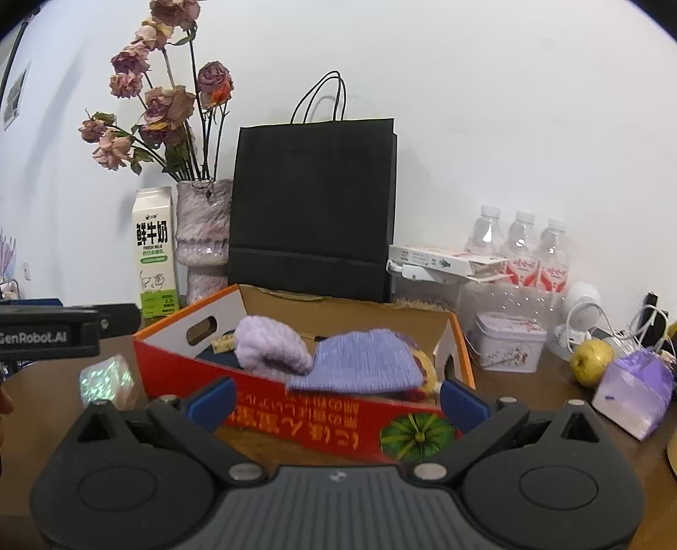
I need to know which of the orange-red cardboard box @ [322, 419] and the yellow apple @ [590, 362] is farther from the camera.
A) the orange-red cardboard box B) the yellow apple
-> B
Measure how far the lilac tin @ [508, 343] and the orange-red cardboard box @ [322, 419] are from each other.
A) 28.8 centimetres B) 17.2 centimetres
-> A
The spot at [317, 319] is further than the lilac tin @ [508, 343] by how much?
A) 15.1 centimetres B) 7.6 centimetres
-> B
If I'm looking through this camera, how far away is the spot at [436, 504]?
A) 8.5 centimetres B) 2.5 centimetres C) 4.6 centimetres D) 15.6 centimetres
-> C
